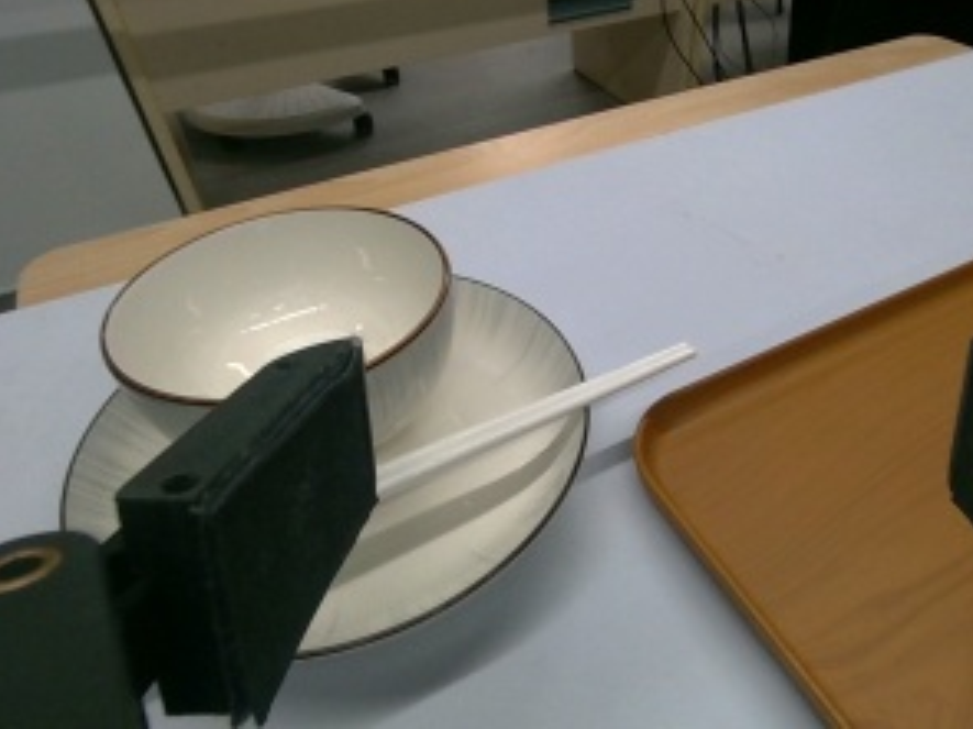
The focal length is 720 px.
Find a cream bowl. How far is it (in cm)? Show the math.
Pixel: (298, 278)
Opposite edges: (135, 280), (449, 339)
Apparent size = sqrt((449 - 135)^2 + (339 - 280)^2) = 319 px
Real size ≈ 11.4 cm
Distance from the camera = focal length * real size / apparent size = 720 * 11.4 / 319 = 25.7 cm
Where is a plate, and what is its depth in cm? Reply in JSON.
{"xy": [443, 536], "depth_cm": 24.6}
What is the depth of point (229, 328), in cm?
27.0
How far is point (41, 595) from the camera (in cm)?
5.6
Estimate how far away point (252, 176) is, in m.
1.625
